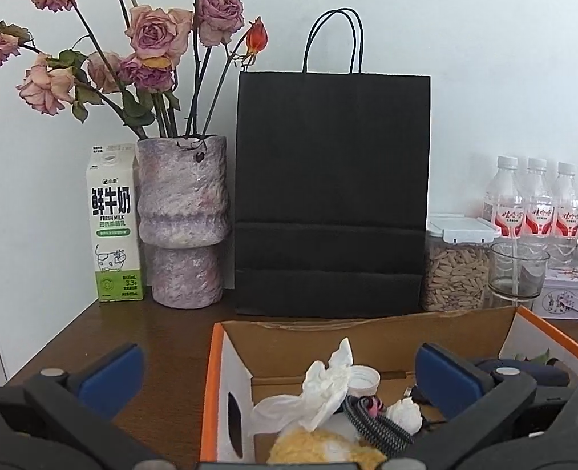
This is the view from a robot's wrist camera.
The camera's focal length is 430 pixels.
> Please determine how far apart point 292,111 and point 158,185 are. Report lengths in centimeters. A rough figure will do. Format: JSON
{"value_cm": 20}
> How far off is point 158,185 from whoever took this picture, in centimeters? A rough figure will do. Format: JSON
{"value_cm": 54}
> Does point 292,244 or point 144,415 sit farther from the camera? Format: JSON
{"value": "point 292,244"}
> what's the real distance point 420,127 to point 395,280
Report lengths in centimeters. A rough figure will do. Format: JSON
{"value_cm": 20}
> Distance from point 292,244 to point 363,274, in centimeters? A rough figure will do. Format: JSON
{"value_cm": 10}
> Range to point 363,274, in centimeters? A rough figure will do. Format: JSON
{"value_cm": 56}
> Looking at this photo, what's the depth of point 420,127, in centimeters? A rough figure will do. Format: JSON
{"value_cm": 51}
